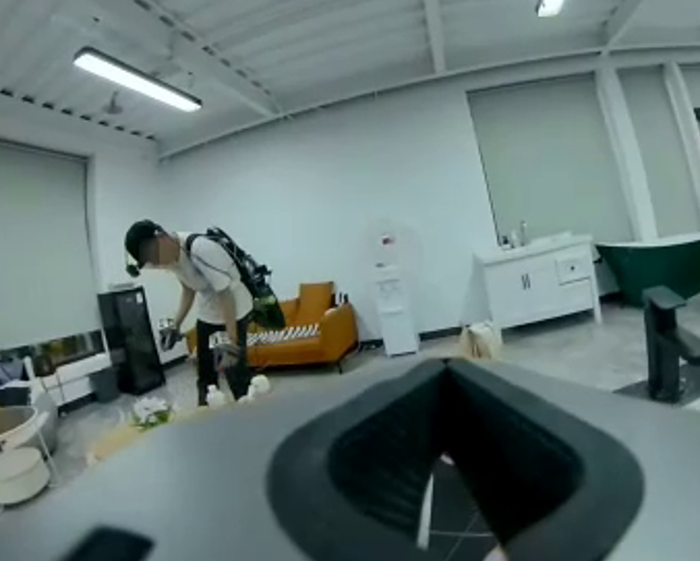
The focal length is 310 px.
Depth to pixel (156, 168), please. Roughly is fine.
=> Roughly 12 feet.
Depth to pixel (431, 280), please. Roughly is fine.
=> Roughly 10 feet.
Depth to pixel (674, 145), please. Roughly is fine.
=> Roughly 7 feet.
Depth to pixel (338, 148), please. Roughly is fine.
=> Roughly 10 feet.
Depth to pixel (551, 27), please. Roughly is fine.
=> Roughly 6 feet.
